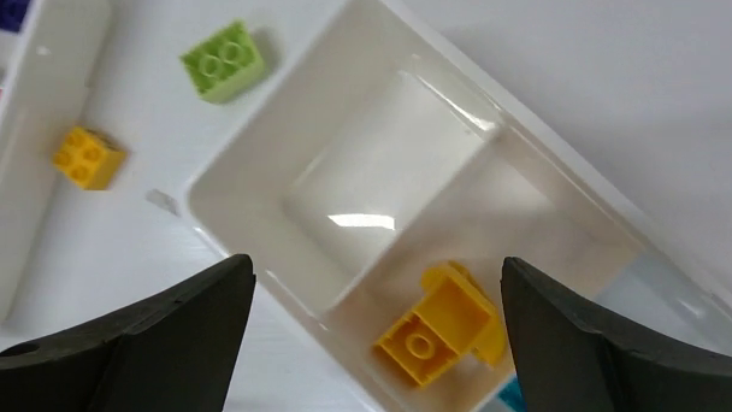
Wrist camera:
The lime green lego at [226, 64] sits 21.0 cm from the gripper's fingertips.
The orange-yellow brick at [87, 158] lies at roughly 31.0 cm from the camera.
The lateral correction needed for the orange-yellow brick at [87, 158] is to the left.
